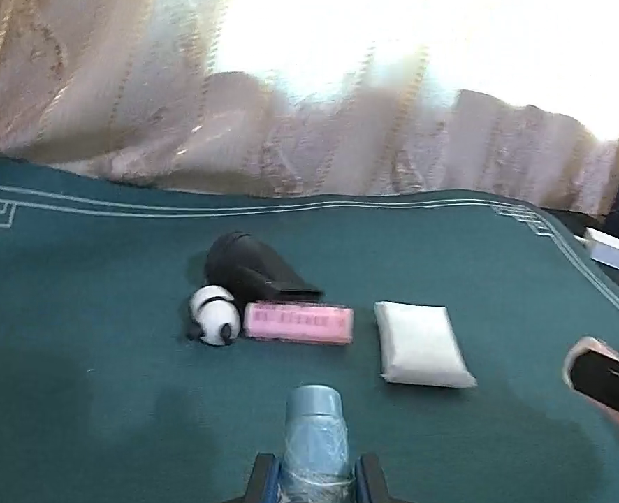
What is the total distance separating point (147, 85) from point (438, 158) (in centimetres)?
35.5

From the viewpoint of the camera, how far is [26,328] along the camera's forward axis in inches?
11.46

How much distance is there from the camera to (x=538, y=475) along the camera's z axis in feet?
0.656

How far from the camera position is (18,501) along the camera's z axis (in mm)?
165

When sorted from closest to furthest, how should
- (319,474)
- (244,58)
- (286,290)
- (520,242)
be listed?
(319,474), (286,290), (244,58), (520,242)

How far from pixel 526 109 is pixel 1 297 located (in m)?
0.664

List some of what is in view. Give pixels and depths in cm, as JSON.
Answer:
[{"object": "bench", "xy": [32, 423], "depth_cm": 21.3}, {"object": "panda", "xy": [215, 315], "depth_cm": 28.0}, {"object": "pink box", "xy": [299, 322], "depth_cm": 28.3}, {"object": "white packet", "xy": [423, 344], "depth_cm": 27.5}]

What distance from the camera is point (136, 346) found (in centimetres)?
28.1

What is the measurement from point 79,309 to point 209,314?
0.125 m

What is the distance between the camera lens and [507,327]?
0.325 metres

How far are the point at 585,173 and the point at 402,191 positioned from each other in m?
0.333

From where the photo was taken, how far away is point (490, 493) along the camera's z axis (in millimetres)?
191

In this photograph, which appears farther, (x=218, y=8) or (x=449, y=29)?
(x=449, y=29)

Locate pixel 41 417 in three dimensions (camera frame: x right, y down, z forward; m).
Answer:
(-0.171, 0.094, 0.218)

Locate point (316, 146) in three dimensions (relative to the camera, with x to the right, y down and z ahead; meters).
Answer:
(0.008, -0.120, 0.476)

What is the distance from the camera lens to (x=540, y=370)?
28.1 centimetres

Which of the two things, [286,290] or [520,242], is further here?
[520,242]

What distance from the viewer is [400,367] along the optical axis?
0.847 feet
